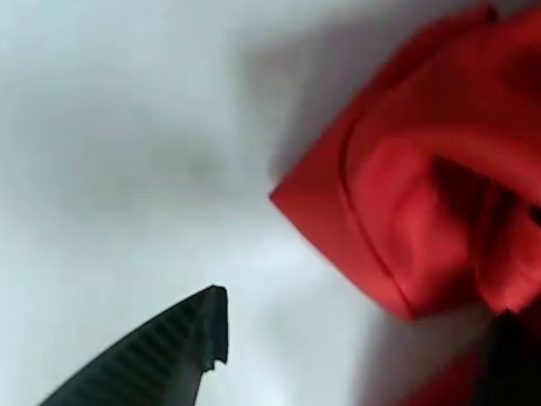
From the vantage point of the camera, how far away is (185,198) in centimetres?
15.1

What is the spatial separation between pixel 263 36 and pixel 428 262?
0.258 feet

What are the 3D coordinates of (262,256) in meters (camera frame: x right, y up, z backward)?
(-0.002, -0.016, -0.158)

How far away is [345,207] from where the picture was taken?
0.149m

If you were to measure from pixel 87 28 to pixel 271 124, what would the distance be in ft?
0.178

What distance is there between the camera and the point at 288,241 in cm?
15.7

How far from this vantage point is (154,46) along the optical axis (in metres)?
0.139

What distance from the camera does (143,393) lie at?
0.091m

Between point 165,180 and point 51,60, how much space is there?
0.043 meters

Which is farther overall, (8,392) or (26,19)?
(8,392)

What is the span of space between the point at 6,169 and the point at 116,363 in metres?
0.075

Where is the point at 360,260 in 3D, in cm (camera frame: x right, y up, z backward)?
(2.6, -1.7, -15.6)

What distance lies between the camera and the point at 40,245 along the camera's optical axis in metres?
0.152

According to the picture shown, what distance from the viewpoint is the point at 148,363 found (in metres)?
0.099

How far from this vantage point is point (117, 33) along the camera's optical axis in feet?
0.449

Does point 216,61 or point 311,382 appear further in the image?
point 311,382

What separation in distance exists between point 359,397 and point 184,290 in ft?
0.224

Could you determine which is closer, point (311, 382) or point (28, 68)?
point (28, 68)

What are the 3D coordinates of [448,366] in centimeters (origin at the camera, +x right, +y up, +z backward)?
(5.7, -5.3, -17.3)

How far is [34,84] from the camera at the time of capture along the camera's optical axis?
13.9 centimetres
